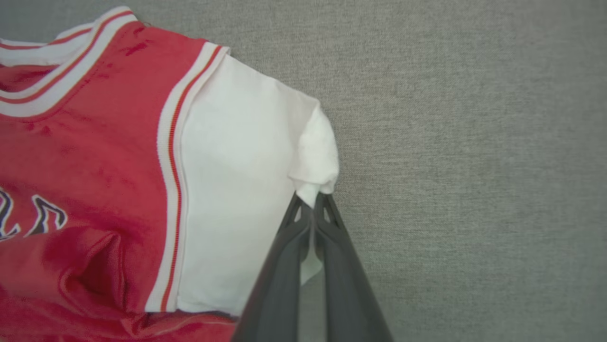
Prompt: Given point (411, 308) and point (97, 25), return the one farther from the camera. Tell me briefly.
Response: point (97, 25)

Prompt: Is point (439, 256) out past 20 cm from the camera?
Response: no

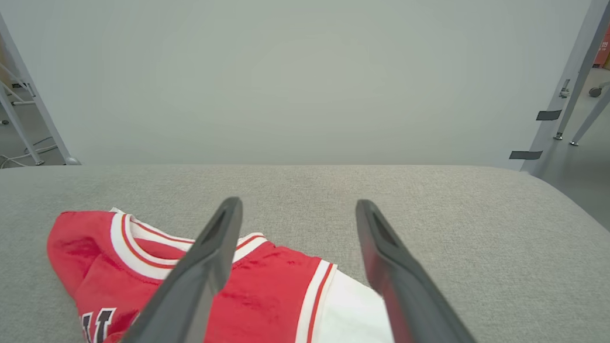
Prompt: Given point (106, 333) and point (414, 152), return the one farther from the camera. Tell me briefly.
Response: point (414, 152)

Prompt: Is point (296, 286) out past 49 cm from the camera?
Response: no

